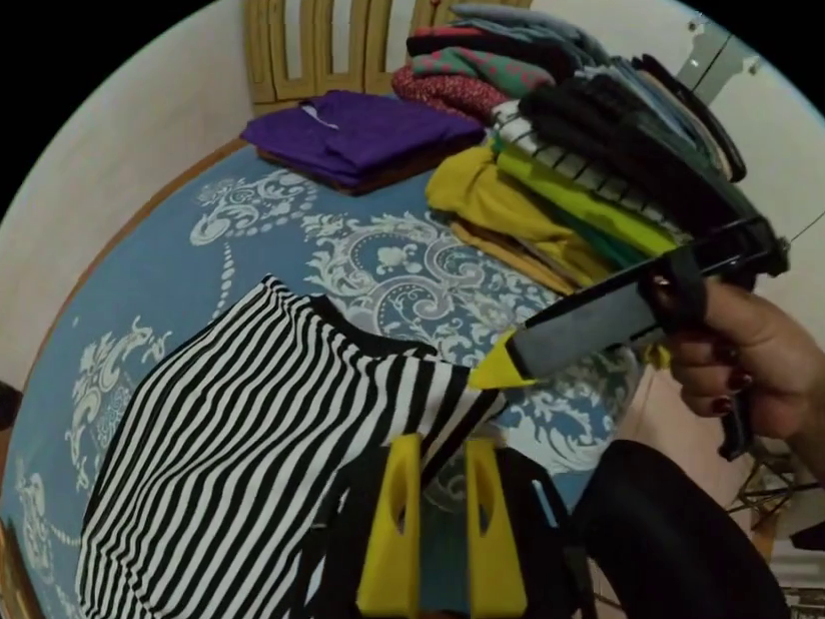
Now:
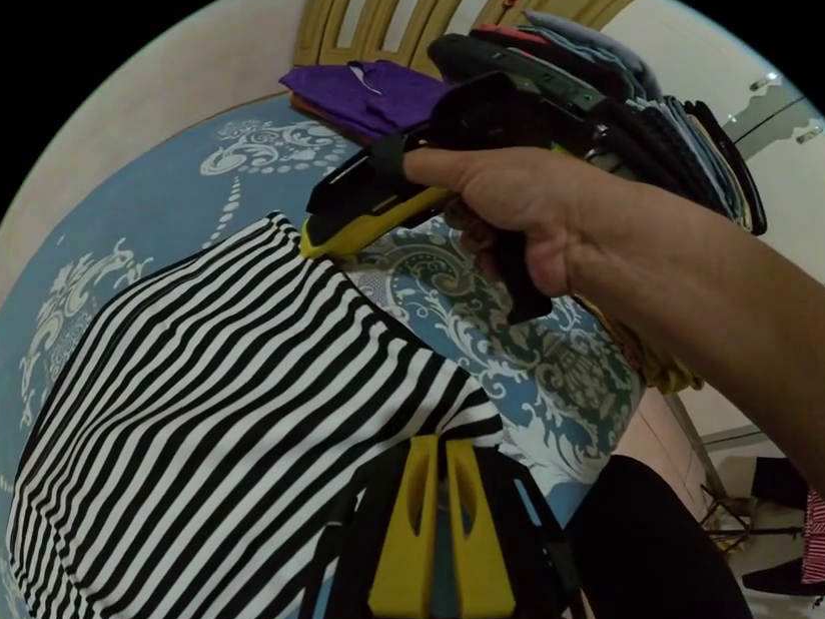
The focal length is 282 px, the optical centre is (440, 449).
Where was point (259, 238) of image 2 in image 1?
[259, 303]
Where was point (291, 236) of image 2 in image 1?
[284, 296]
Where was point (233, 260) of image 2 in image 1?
[241, 327]
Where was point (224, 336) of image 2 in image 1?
[246, 393]
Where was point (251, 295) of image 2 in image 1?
[261, 355]
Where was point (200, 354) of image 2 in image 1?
[230, 411]
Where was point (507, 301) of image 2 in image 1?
[486, 313]
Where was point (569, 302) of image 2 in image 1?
[550, 298]
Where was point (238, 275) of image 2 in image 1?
[247, 340]
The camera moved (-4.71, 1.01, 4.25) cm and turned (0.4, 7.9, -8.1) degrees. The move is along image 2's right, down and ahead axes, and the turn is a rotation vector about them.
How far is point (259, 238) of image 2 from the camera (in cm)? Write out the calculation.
Same point in image 1: (259, 303)
Lens distortion: too large to triangulate
Depth by eye: about 22.7 cm
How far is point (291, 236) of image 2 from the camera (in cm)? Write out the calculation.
Same point in image 1: (284, 296)
Lens distortion: too large to triangulate
Depth by eye: about 23.7 cm
